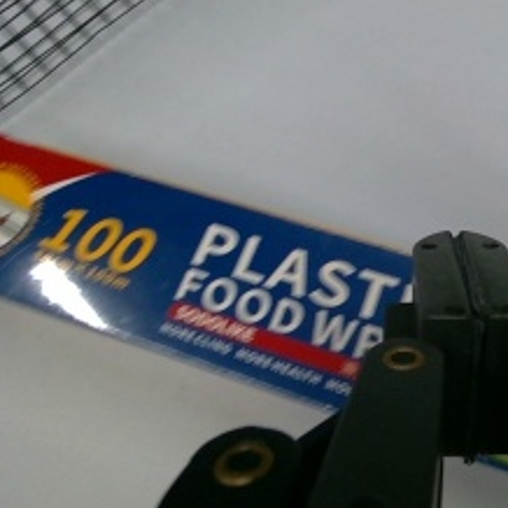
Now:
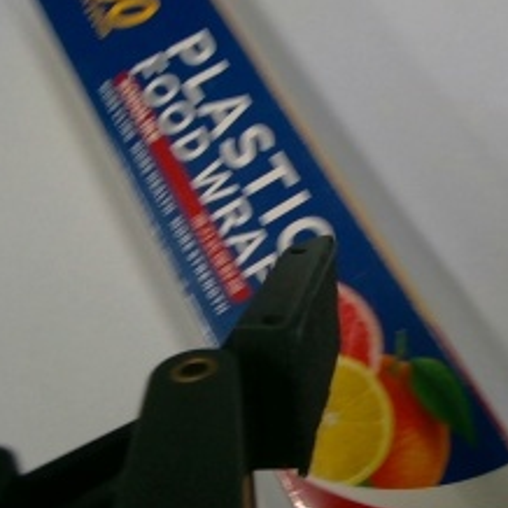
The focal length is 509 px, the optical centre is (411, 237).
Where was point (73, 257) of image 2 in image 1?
out of view
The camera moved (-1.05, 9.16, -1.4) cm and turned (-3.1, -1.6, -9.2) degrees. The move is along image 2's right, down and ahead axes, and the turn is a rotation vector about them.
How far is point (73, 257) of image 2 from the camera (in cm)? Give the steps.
Match in image 1: out of view, so can't triangulate
Depth ≈ 19.5 cm
